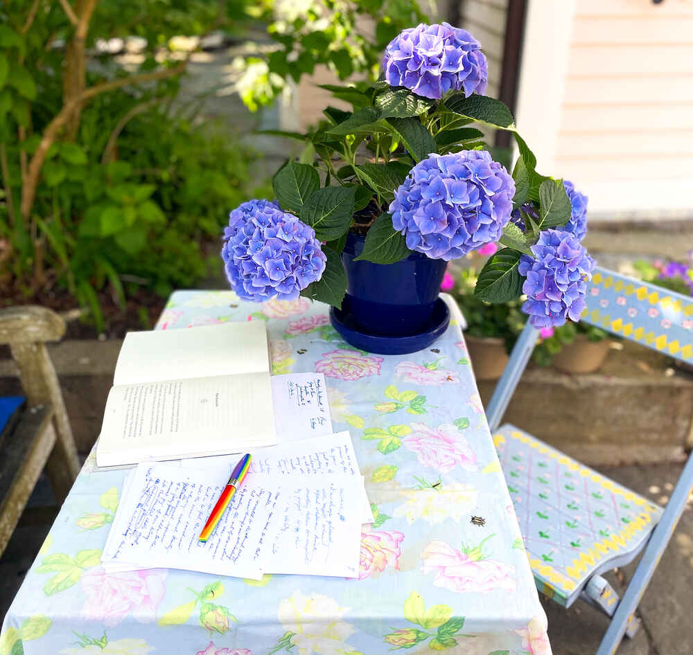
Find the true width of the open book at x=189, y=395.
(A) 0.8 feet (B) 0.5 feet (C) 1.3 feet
A

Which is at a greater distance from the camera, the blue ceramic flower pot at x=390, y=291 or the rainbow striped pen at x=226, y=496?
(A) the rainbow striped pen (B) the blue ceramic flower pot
B

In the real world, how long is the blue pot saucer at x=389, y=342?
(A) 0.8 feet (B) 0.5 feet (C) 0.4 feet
B

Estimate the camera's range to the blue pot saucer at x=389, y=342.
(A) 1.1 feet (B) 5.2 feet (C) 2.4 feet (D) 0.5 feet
B

